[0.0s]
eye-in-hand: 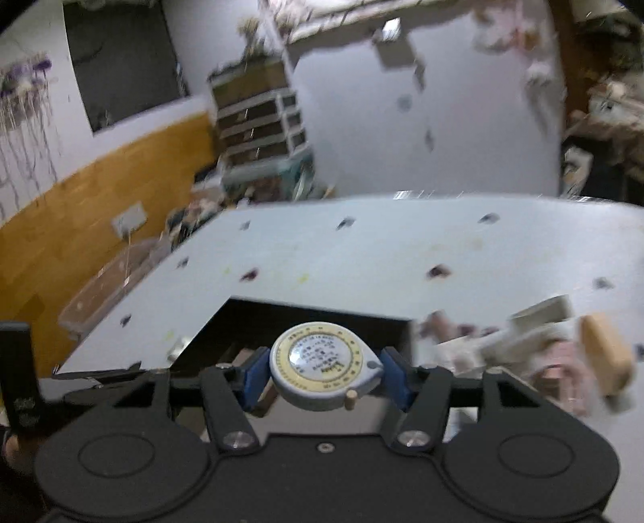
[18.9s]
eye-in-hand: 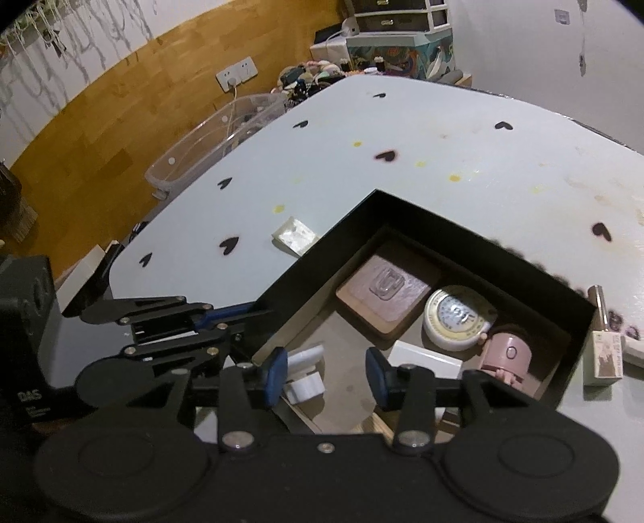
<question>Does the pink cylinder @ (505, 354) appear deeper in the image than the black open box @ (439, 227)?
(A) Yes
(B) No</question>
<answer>(B) No</answer>
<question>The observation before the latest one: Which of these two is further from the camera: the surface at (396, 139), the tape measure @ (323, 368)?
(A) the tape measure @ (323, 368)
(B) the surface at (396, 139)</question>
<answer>(B) the surface at (396, 139)</answer>
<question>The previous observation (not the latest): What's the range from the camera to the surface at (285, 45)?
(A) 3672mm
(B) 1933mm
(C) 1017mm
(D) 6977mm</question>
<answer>(C) 1017mm</answer>
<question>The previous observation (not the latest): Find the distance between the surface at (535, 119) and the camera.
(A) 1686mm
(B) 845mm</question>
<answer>(B) 845mm</answer>
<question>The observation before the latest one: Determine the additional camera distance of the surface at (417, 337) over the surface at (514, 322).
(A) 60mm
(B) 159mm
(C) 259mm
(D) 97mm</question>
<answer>(A) 60mm</answer>
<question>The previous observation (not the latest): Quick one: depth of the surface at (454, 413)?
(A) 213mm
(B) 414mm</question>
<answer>(A) 213mm</answer>
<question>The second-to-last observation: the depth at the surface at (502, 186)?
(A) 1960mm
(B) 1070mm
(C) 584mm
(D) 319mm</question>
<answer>(B) 1070mm</answer>
